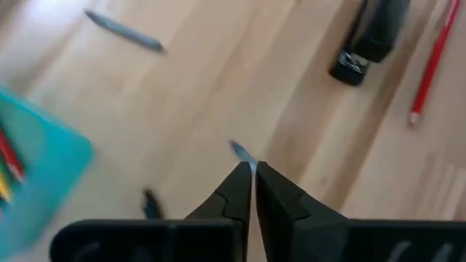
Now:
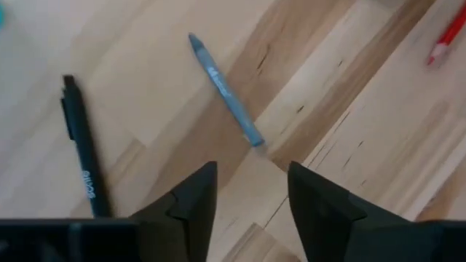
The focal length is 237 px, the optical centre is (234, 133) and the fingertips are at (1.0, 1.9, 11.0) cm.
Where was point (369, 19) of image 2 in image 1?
[355, 105]
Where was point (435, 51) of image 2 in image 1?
[412, 118]
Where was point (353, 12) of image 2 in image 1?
[343, 103]
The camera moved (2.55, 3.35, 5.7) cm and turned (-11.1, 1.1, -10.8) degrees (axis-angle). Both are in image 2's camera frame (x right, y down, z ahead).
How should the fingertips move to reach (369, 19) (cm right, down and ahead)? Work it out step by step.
In image 1: (355, 105)
Lens distortion: small
Corrected for the turn = (355, 105) rotated by (11.1, -1.1, 10.8) degrees = (361, 81)
Disparity in y = 81 - 19 = 62 px
Pixels from centre = 81 - 133 = -52 px
Depth = (focal length * move down - pixels from centre * move ahead) / disparity = (237 * 3.35 - (-52) * 5.7) / 62 = (793.95 - (-296.4)) / 62 = 1090.35 / 62 = 17.6 cm
Right of the camera ~ 10.2 cm
Down from the camera ~ -8.6 cm
From the fingertips = (right, down, depth) - fingertips = (10.2, -8.6, 17.6) - (1.0, 1.9, 11.0) = (9.2, -10.5, 6.6) cm
Between the fingers? no
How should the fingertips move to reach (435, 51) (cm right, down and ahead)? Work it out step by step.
In image 1: (412, 118)
Lens distortion: small
Corrected for the turn = (412, 118) rotated by (11.1, -1.1, 10.8) degrees = (412, 105)
Disparity in y = 105 - 51 = 54 px
Pixels from centre = 105 - 133 = -28 px
Depth = (focal length * move down - pixels from centre * move ahead) / disparity = (237 * 3.35 - (-28) * 5.7) / 54 = (793.95 - (-159.6)) / 54 = 953.55 / 54 = 17.7 cm
Right of the camera ~ 15.3 cm
Down from the camera ~ -6.2 cm
From the fingertips = (right, down, depth) - fingertips = (15.3, -6.2, 17.7) - (1.0, 1.9, 11.0) = (14.3, -8.1, 6.7) cm
Between the fingers? no
